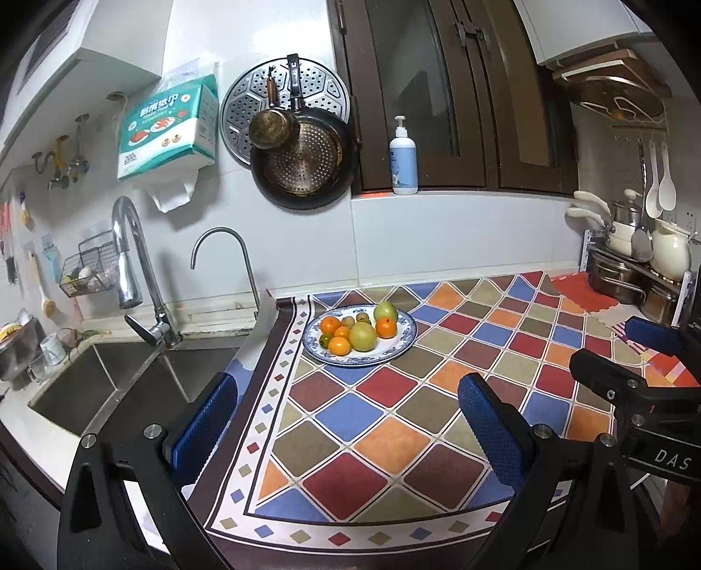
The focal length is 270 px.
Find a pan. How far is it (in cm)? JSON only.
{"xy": [302, 167], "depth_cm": 49.0}
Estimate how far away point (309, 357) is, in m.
0.471
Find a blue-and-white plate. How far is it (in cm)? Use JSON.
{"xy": [397, 351], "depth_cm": 44.1}
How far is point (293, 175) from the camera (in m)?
0.497
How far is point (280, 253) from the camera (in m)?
0.609
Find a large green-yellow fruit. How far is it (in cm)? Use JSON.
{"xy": [362, 336], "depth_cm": 45.1}
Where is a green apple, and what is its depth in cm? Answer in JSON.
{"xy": [386, 311], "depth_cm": 51.8}
